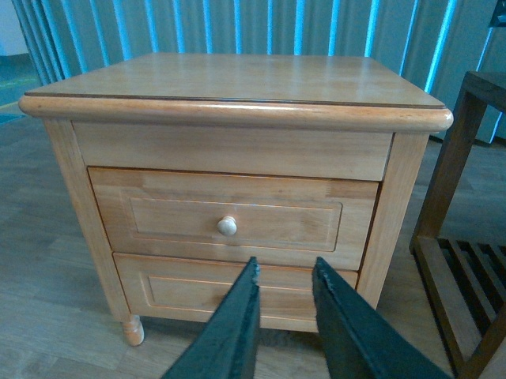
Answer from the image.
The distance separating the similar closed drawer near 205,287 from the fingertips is 43.0 centimetres.
